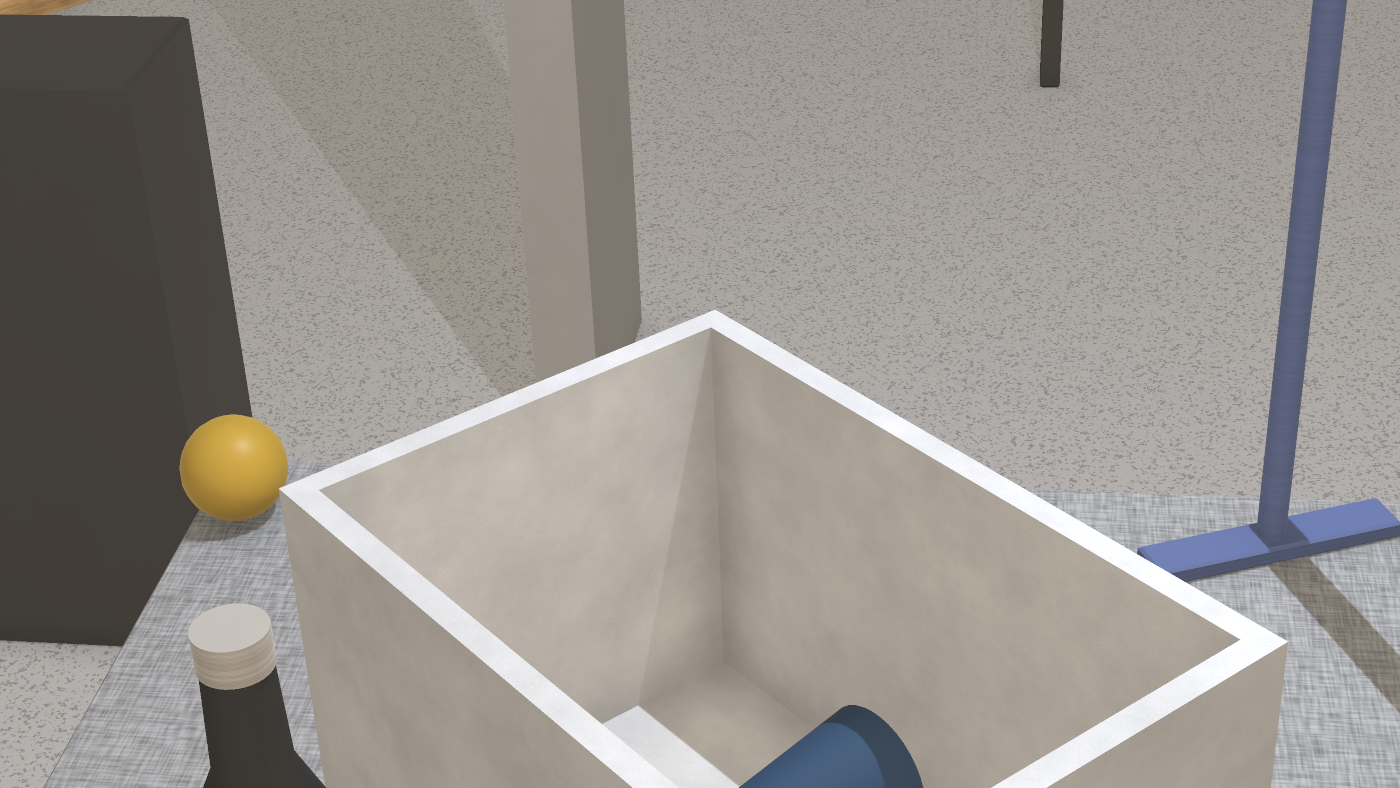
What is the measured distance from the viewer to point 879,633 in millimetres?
1159

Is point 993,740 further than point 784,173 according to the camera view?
No

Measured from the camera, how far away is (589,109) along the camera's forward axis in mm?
2631

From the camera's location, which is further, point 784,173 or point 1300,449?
point 784,173

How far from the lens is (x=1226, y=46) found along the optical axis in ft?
12.521

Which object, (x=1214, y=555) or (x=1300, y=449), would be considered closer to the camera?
(x=1214, y=555)

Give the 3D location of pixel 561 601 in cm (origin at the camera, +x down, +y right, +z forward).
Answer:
(10.8, -7.2, 119.6)

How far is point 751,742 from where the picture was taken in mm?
1235

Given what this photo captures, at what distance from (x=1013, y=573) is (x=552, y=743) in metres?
0.248

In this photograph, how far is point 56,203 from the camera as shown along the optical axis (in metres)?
2.210

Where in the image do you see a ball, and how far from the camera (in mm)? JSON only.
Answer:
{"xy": [233, 467], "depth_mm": 1403}

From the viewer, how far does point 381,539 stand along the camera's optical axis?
1102 millimetres

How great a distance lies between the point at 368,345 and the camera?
304.8 centimetres

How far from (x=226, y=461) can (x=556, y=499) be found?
322 millimetres

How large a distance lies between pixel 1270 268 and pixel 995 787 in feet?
7.840

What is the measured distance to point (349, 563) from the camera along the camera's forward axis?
1.030 metres

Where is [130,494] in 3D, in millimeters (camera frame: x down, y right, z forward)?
(104, -592, 2379)

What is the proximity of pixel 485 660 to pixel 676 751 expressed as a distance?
0.993 feet
